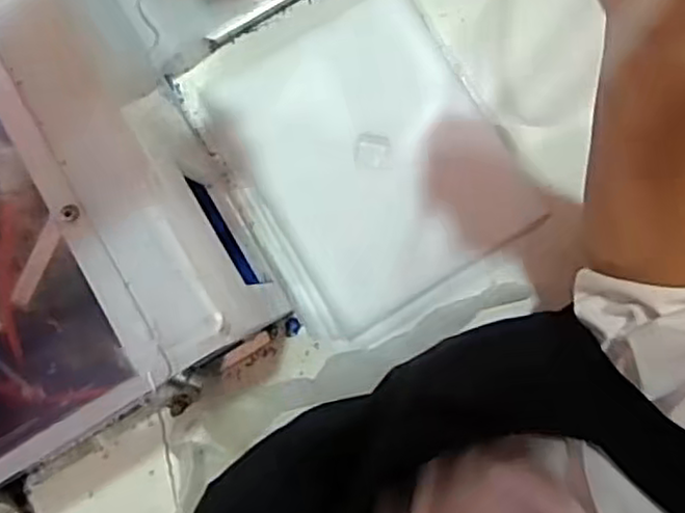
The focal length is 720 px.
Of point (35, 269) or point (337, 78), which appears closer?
point (35, 269)

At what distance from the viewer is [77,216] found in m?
0.30

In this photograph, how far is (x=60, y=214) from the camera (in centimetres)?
29.6

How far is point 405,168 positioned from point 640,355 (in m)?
0.20

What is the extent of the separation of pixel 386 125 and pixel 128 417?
255mm

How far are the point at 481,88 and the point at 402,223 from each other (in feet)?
0.35

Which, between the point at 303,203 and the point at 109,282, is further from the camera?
the point at 303,203

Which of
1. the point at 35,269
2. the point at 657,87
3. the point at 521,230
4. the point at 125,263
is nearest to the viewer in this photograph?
the point at 657,87

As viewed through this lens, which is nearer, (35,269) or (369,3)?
(35,269)

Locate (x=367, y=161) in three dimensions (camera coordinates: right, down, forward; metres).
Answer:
(0.017, -0.065, 0.478)

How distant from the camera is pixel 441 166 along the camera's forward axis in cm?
46.9

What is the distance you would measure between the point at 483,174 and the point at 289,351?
0.17 meters

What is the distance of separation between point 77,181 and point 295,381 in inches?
8.73

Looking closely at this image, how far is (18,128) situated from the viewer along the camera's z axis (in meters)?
0.30

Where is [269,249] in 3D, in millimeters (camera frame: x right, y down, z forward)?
(-48, -6, 485)

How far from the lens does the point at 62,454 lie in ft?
1.62

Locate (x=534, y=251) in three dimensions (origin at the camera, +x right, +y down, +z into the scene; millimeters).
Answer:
(128, -4, 475)

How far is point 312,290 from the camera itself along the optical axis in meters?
0.48

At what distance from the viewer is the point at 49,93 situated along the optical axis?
0.30 metres

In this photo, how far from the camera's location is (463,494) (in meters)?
0.30

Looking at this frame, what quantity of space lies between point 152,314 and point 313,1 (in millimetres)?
283

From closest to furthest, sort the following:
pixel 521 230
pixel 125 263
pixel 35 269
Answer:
pixel 125 263 < pixel 35 269 < pixel 521 230

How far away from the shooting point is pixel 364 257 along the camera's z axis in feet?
1.57
